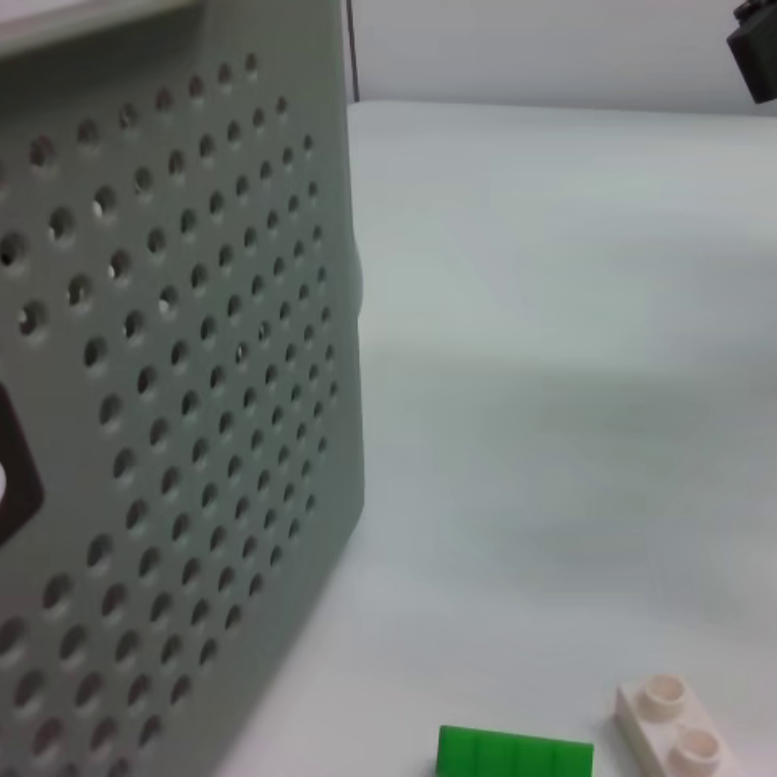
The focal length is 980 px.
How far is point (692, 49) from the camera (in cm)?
67.7
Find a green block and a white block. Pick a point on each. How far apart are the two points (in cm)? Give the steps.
Green block: pixel (468, 751), depth: about 20.1 cm
White block: pixel (670, 732), depth: about 21.0 cm
Difference in the image plane: about 4.3 cm
Depth difference = 21.0 - 20.1 = 0.9 cm
Straight-line distance = sqrt(difference in the image plane^2 + depth difference^2) = sqrt(4.3^2 + 0.9^2) = 4.4 cm
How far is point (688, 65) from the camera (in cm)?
68.3
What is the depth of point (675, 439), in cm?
32.7
